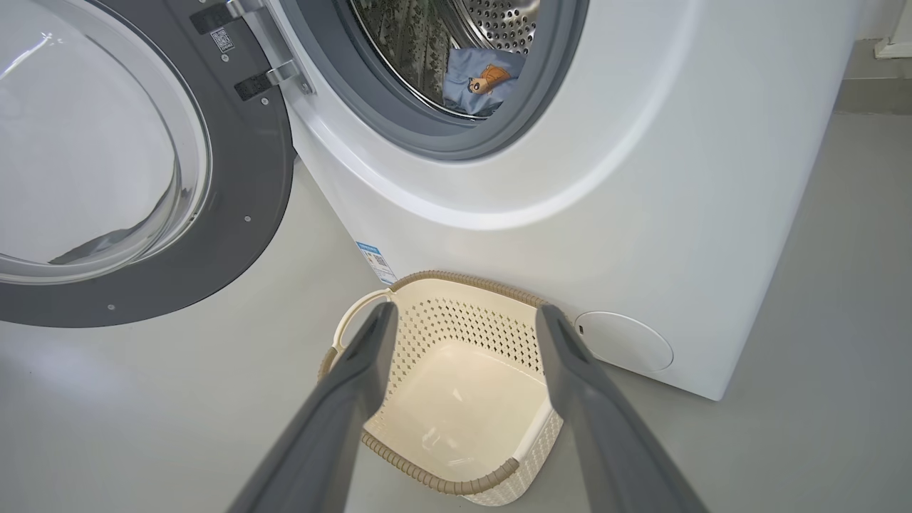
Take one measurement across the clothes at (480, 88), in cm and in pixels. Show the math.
Physical size ~ 7.4 cm
Edge pixels: (475, 114), (488, 49)
Apparent size = sqrt((488 - 475)**2 + (114 - 49)**2) = 66 px
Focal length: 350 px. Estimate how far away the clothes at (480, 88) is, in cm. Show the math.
Depth = focal length * physical size / apparent size = 350 * 7.4 / 66 = 39.2 cm
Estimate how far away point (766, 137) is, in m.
0.181
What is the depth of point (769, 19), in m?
0.150
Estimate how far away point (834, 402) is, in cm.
32.9
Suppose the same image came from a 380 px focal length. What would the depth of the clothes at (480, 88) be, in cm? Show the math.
Depth = focal length * physical size / apparent size = 380 * 7.4 / 66 = 42.6 cm
